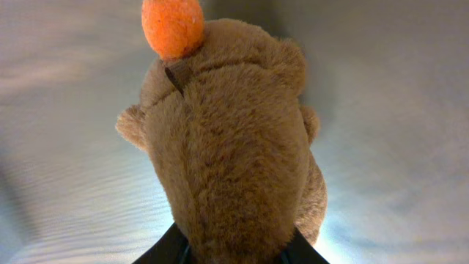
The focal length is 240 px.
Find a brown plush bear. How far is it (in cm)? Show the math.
Position in the image: (220, 125)
Opposite edges: (187, 54), (293, 230)
Span in pixels = sqrt((293 - 187)^2 + (230 - 54)^2) = 205 px
True span: about 6.5 cm
Depth = focal length * true span / span in pixels = 240 * 6.5 / 205 = 7.6 cm
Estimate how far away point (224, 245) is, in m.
0.063
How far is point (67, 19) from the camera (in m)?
0.172
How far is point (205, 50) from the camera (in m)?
0.082
